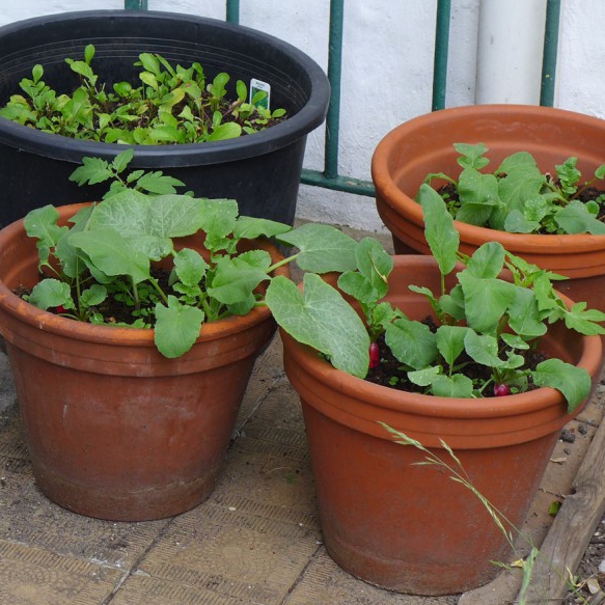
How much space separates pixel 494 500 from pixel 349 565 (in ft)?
1.00

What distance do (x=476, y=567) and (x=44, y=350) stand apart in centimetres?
84

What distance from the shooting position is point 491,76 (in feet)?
9.88

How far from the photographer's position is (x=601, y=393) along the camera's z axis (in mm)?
2851

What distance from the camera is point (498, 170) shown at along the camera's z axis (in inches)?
108

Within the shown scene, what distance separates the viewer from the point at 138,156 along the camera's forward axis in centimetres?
249

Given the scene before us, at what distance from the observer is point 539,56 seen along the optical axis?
117 inches

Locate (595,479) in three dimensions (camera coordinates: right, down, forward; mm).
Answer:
(569, 345, 2560)

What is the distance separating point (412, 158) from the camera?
2786 mm

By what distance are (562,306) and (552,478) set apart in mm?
484

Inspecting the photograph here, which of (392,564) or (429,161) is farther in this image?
(429,161)

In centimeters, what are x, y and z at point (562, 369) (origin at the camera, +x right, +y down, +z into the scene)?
(42, 11, 213)

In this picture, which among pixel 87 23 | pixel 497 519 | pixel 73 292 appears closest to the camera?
pixel 497 519

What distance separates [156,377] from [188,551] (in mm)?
353

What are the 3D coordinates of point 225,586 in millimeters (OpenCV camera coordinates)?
(-135, 501, 2345)

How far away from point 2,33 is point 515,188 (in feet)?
3.85

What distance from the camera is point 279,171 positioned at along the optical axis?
2677mm

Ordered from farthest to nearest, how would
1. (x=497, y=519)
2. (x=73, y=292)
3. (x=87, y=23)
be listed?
(x=87, y=23) → (x=73, y=292) → (x=497, y=519)

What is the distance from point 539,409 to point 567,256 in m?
0.44

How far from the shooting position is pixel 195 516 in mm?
2511

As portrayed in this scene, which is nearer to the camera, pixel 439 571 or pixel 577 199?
pixel 439 571

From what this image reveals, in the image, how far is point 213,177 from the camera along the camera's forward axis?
2567 millimetres

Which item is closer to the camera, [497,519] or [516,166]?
[497,519]
